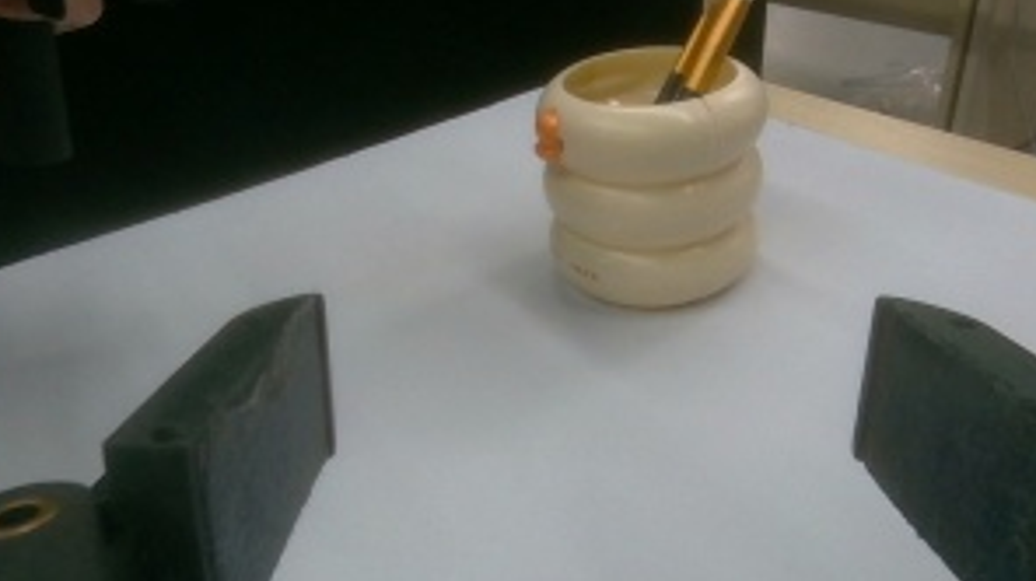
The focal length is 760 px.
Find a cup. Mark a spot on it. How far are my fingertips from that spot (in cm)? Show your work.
Where the fingertips would meet: at (584, 332), depth ≈ 11.2 cm
Cup: at (652, 162), depth ≈ 31.4 cm
Ahead = object depth - fingertip depth = 31.4 - 11.2 = 20.2 cm
Right of the fingertips ≈ 4.4 cm
Down from the fingertips ≈ -5.8 cm
Total distance = √(ahead² + right² + down²) = √(20.2² + 4.4² + (-5.8)²) = 21.5 cm
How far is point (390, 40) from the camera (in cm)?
75.7
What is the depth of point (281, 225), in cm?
47.5
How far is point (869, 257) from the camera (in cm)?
38.0
